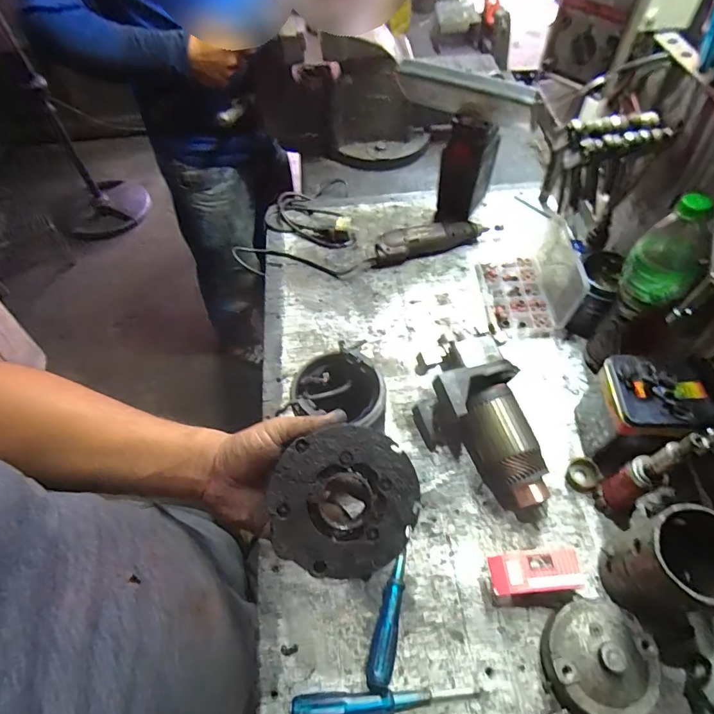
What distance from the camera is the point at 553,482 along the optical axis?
60.3cm

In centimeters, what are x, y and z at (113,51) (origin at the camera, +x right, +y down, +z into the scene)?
(-44.8, -56.4, 86.5)

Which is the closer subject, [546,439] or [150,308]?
[546,439]

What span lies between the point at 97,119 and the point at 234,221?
1137 millimetres

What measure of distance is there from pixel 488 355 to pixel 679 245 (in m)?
0.264

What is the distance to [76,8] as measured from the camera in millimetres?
774

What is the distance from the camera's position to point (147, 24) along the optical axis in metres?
0.806

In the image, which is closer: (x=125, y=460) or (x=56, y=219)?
(x=125, y=460)

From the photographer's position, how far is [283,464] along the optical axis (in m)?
0.369

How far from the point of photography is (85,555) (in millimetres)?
284

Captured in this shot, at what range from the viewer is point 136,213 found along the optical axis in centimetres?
216.8

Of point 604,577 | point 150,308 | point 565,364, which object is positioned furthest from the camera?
point 150,308

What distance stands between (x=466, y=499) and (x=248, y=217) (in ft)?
2.888

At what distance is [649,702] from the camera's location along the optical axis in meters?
0.437

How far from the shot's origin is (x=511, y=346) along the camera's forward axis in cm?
72.9

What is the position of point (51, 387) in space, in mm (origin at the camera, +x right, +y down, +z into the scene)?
(-266, 27, 396)

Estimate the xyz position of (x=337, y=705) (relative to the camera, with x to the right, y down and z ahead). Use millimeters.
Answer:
(-20, 361, 457)

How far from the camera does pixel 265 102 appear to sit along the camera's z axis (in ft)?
3.173

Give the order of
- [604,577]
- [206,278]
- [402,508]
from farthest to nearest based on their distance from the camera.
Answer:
1. [206,278]
2. [604,577]
3. [402,508]

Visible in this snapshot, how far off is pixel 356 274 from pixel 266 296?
0.166m

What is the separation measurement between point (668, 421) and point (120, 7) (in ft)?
3.587

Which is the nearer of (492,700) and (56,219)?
(492,700)

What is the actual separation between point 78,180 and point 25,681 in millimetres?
2287
